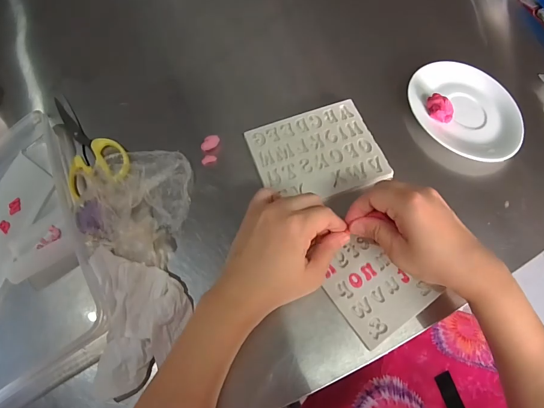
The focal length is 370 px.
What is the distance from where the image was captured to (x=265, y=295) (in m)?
0.266

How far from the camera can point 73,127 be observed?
424 mm

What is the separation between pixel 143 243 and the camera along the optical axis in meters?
0.346

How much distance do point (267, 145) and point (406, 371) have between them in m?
0.349

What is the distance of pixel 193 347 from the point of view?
0.848ft

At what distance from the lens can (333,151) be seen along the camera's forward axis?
37.9 centimetres

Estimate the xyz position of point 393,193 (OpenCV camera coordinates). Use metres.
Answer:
(0.093, -0.010, 0.276)

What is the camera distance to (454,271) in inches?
9.57

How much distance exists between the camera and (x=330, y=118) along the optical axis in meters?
0.397

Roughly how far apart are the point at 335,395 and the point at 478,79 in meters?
0.449

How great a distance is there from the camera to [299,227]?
0.266m

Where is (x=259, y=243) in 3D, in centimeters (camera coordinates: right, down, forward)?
(-0.9, 2.9, 27.2)

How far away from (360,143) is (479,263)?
186mm

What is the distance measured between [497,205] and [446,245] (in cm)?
16.0

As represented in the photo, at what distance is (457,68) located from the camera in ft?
1.374

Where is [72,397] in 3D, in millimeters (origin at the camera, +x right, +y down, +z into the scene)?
(-213, 185, 301)

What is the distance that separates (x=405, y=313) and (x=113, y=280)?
27.1cm

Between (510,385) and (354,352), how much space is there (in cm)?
14.2
